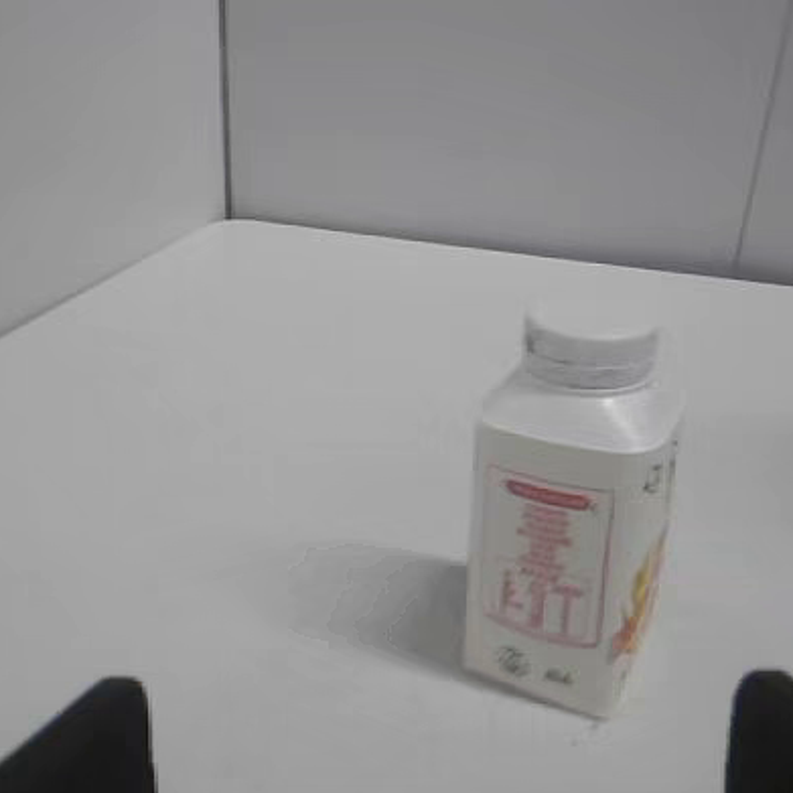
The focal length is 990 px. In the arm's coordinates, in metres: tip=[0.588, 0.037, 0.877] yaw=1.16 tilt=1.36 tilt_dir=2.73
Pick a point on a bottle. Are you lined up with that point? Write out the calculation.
Bottle: at (574, 518)
Spot straight below the gripper: below the picture
Gap right in the picture ≈ 0.049 m
Gap up in the picture ≈ 0.187 m
Picture right, in the arm's axes = (cos(yaw), sin(yaw)) = (cos(1.16), sin(1.16)) = (0.399, 0.917)
Picture up, in the arm's axes = (-sin(yaw), cos(yaw)) = (-0.917, 0.399)
Move = gap right * picture right + gap up * picture up = 0.049 * (0.399, 0.917) + 0.187 * (-0.917, 0.399) = (-0.152, 0.120) m
Goal = tip + move = (0.588, 0.037) + (-0.152, 0.120) = (0.436, 0.157) m
Distance to move = sqrt((-0.152)^2 + 0.120^2) = 0.194 m
Lined up (within 0.02 m)? 0.194 >= 0.02, so no
